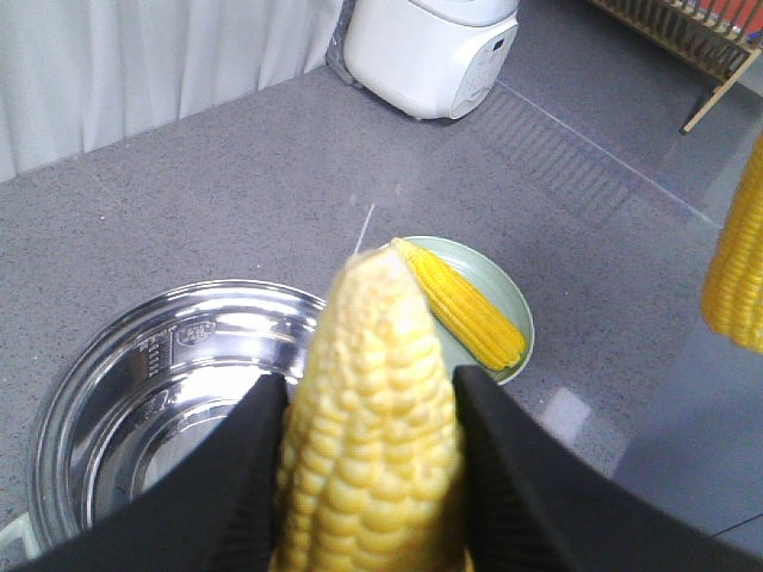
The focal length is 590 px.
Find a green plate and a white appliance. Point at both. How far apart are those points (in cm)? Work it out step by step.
Green plate: pixel (475, 267), depth: about 67.5 cm
White appliance: pixel (430, 56), depth: about 77.3 cm
Gap in the image plane: about 27.9 cm
Depth gap = 77.3 - 67.5 = 9.8 cm
Straight-line distance = sqrt(gap in the image plane^2 + depth gap^2) = sqrt(27.9^2 + 9.8^2) = 29.6 cm
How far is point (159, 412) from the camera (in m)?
0.434
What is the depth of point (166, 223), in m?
0.620
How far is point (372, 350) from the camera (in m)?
0.094
